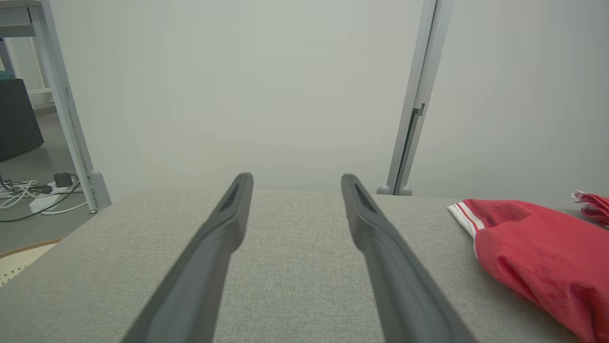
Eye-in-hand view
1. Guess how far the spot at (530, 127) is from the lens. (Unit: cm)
About 64.5cm
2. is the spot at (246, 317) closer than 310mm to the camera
Yes
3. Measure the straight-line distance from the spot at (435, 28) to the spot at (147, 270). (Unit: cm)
About 75.0cm
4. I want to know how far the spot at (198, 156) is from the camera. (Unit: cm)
About 72.2cm
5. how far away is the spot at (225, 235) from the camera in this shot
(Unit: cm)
About 7.3cm
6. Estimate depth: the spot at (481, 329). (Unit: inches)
About 8.2in
